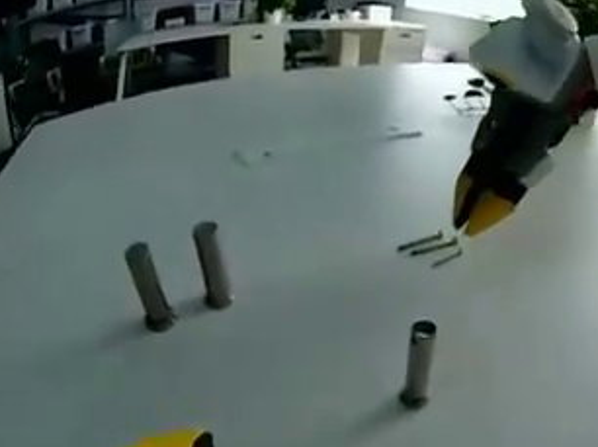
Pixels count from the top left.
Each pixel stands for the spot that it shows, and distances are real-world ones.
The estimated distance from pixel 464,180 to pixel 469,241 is 7 cm.
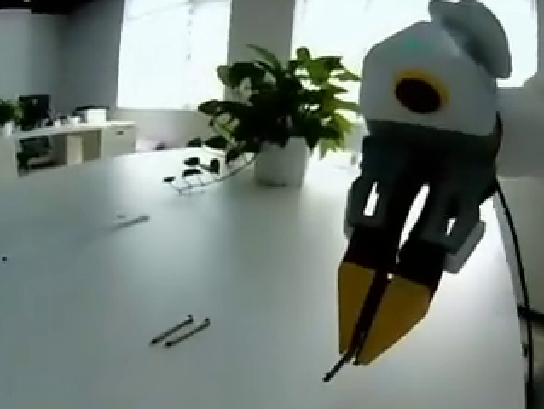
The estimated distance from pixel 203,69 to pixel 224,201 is 298 cm.
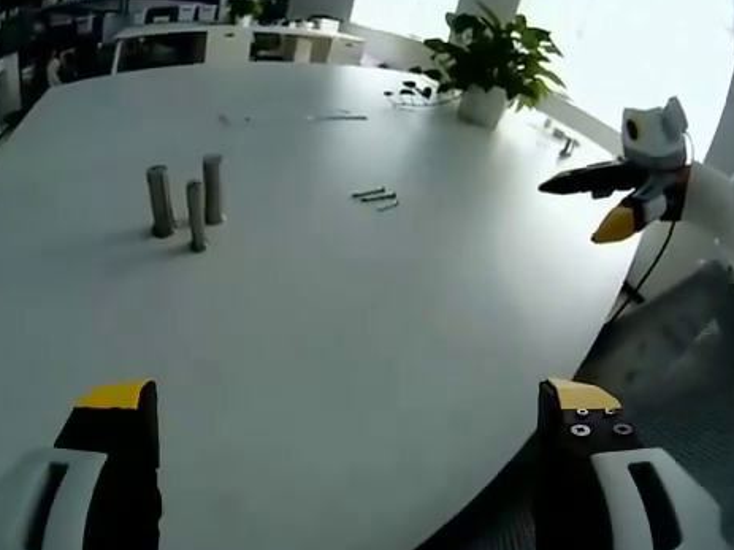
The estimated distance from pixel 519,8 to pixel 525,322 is 287 cm.
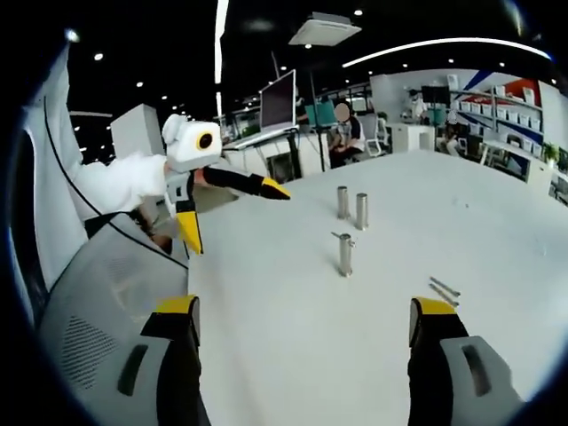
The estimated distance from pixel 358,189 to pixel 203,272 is 42 cm.
